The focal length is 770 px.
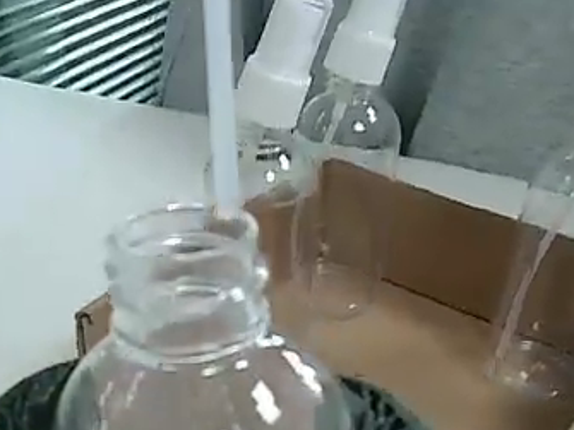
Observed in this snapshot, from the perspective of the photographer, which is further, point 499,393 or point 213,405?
point 499,393

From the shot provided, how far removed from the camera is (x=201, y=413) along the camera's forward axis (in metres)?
0.106

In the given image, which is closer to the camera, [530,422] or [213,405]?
[213,405]

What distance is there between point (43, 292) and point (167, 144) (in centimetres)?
18.1

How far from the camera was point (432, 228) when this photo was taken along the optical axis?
360 millimetres

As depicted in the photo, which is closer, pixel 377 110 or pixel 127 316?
pixel 127 316

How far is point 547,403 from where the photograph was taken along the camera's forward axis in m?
0.318

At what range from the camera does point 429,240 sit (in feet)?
1.193

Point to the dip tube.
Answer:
(216, 43)

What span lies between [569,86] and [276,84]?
0.840ft

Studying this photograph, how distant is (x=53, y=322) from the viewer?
350 millimetres

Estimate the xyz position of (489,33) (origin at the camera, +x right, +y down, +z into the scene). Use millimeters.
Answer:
(115, -103, 471)

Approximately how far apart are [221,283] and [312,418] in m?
0.025

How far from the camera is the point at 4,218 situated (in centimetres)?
42.6

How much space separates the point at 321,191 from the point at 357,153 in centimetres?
2.2

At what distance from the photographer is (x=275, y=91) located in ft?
0.893

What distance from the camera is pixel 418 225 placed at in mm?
363

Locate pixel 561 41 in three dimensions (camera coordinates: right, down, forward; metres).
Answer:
(0.150, -0.095, 0.458)
